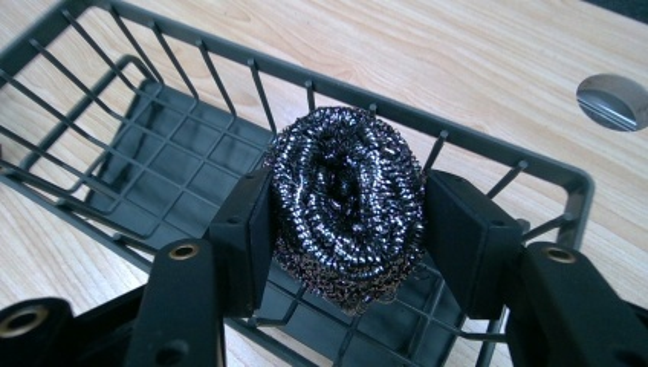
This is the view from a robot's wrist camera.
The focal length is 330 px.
How far is the spot at column 188, row 165 from me, looking through this camera? Answer in mm.
194
How much distance separates the camera from the spot at column 364, row 274? Answer in mm.
83
dist the spot at column 95, row 121 to the spot at column 309, row 20? Answer in mm.
189
